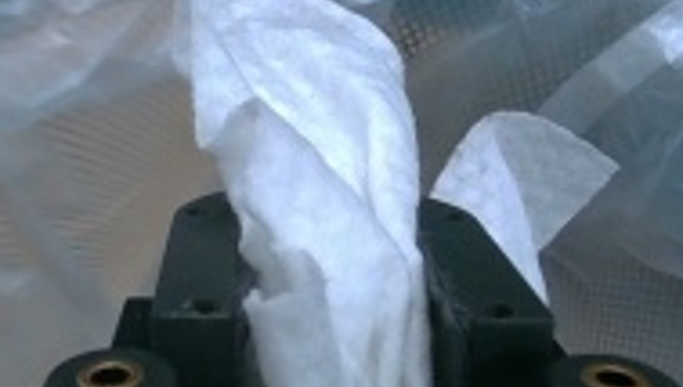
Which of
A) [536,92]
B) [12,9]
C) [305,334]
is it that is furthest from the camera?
[536,92]

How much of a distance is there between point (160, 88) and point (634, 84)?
0.118 metres

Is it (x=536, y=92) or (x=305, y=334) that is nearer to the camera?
(x=305, y=334)

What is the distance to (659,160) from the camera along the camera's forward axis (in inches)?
8.10

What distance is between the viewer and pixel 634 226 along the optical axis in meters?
0.220

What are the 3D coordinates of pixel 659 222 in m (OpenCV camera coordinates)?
(0.082, 0.008, 0.212)

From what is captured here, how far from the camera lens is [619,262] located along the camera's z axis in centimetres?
23.8

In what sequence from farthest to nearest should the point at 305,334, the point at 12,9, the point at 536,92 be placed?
1. the point at 536,92
2. the point at 12,9
3. the point at 305,334

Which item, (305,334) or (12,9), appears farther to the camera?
(12,9)

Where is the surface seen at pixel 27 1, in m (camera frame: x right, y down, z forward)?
(-0.066, -0.040, 0.164)

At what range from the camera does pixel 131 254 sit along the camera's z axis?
0.828 feet

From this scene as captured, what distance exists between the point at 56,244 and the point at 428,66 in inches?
4.57

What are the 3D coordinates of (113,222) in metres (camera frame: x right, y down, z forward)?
(-0.069, 0.009, 0.232)

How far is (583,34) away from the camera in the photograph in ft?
0.690

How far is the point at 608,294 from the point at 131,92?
6.16 inches

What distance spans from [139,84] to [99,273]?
0.245 feet

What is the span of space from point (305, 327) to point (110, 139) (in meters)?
0.131

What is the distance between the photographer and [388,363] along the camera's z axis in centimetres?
8.9

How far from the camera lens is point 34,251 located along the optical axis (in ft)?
0.657

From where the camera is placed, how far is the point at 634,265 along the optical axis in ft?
0.770

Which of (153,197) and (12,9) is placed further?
(153,197)

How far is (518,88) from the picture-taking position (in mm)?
225

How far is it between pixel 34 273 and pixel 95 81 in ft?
0.196
